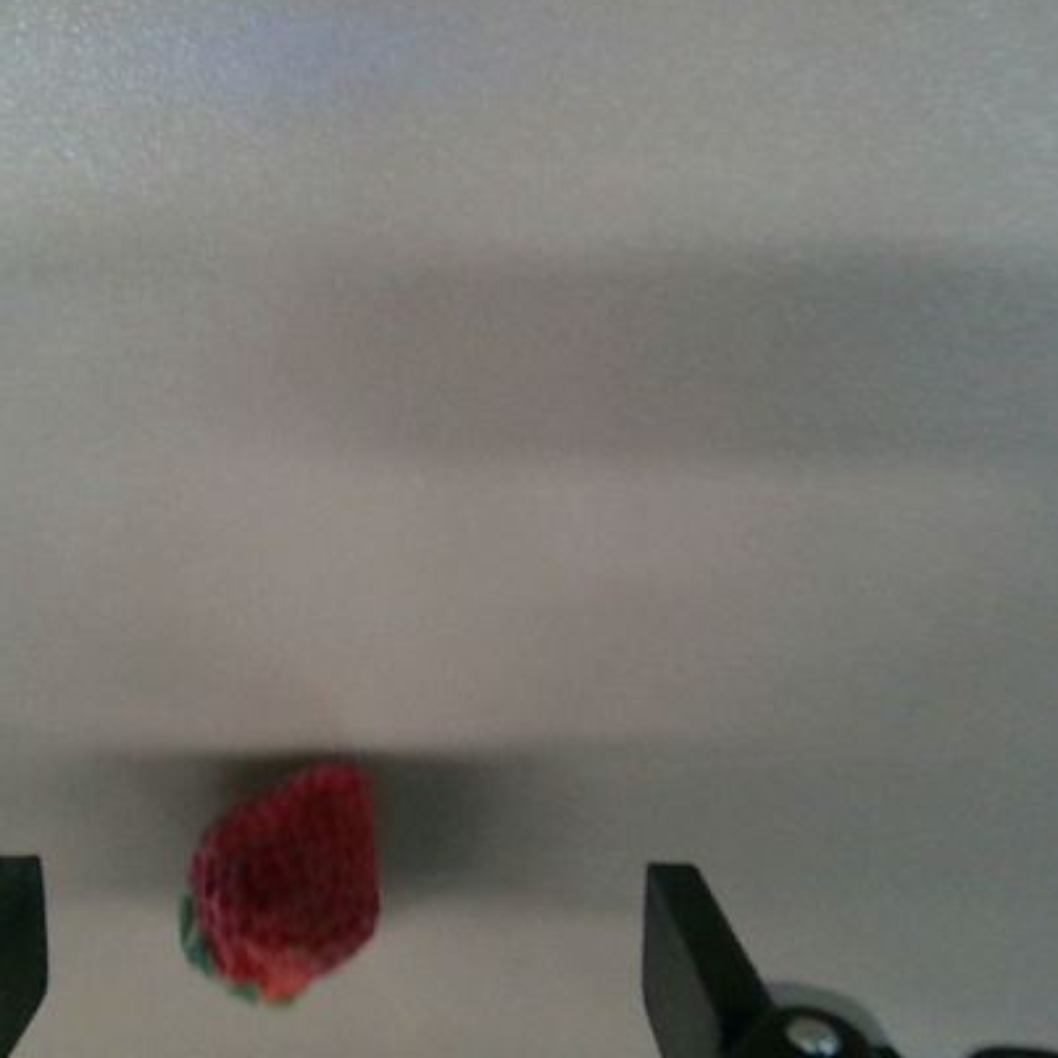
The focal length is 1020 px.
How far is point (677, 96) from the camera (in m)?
0.143
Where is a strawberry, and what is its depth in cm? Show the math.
Location: (285, 885)
Opposite edges: (272, 788), (286, 1003)
Span in pixels = √((286 − 272)² + (1003 − 788)²) = 215 px
Actual span ≈ 3.3 cm
Depth = focal length × actual span / span in pixels = 1020 × 3.3 / 215 = 15.7 cm
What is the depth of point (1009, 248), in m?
0.148
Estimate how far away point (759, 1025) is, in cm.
10.8
